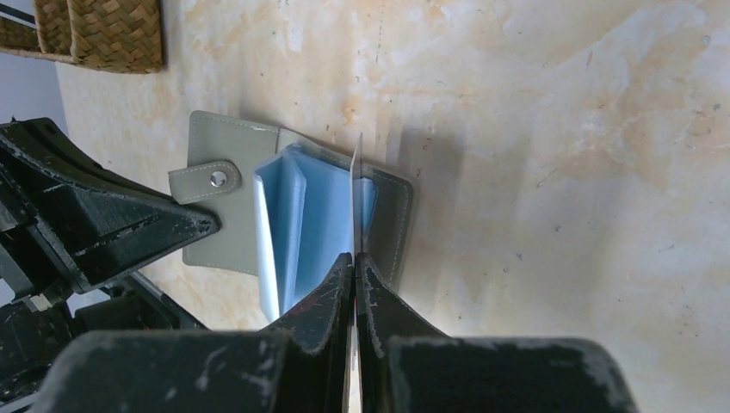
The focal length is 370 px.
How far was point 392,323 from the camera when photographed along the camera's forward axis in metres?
0.081

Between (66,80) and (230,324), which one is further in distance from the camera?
(66,80)

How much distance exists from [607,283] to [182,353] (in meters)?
0.136

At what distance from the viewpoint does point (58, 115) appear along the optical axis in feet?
1.932

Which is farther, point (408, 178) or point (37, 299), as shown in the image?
point (37, 299)

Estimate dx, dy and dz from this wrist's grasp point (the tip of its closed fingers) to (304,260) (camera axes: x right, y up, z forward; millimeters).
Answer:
(-25, -4, 30)

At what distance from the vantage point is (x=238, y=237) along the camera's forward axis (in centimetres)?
24.3

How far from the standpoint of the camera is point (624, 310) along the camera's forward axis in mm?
124

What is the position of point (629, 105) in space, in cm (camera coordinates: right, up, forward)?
(8.1, 3.2, 11.3)

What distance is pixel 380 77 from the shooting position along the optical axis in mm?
171

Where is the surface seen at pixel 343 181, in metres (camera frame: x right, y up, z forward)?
(-0.010, 0.013, 0.176)

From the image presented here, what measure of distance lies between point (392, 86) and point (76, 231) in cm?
19.9

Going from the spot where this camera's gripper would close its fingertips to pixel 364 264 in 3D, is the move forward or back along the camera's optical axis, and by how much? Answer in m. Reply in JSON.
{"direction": "back", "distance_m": 0.021}

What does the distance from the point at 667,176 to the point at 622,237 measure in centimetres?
2.2

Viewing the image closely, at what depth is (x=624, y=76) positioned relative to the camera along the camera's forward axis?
112 mm

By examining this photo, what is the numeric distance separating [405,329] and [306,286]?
0.111 metres

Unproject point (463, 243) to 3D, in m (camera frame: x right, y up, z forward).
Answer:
(0.042, -0.015, 0.159)

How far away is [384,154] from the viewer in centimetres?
17.8

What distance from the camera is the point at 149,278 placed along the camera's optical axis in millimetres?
443

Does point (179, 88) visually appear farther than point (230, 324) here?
No

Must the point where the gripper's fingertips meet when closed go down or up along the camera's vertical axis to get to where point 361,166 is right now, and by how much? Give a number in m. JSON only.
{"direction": "up", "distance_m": 0.041}

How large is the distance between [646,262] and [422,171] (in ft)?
0.286

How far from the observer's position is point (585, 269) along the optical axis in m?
0.129

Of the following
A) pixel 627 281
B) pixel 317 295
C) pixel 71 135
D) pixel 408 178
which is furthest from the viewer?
pixel 71 135

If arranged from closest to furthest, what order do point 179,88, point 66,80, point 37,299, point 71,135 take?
point 37,299, point 179,88, point 66,80, point 71,135

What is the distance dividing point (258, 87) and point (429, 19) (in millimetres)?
124

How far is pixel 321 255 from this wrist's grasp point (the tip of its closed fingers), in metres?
0.036
